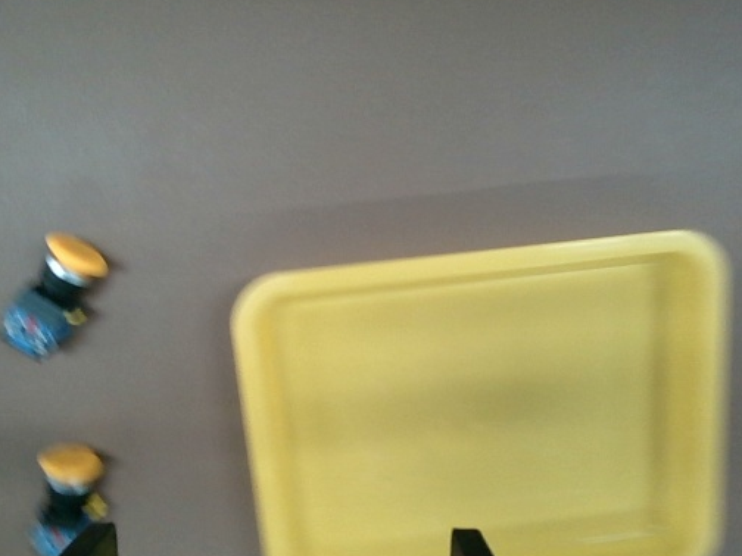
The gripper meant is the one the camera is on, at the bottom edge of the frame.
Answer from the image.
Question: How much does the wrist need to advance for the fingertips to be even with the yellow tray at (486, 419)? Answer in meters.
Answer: 0.258 m

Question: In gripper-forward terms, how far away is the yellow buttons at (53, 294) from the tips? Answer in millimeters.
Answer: 218 mm

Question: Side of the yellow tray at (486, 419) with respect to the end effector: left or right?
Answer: right

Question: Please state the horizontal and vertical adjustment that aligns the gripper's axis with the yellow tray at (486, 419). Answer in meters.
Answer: 0.132 m right, 0.035 m down

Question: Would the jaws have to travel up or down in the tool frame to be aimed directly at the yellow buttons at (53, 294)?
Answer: up

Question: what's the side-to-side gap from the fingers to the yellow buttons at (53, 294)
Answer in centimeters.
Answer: 16.7 cm left

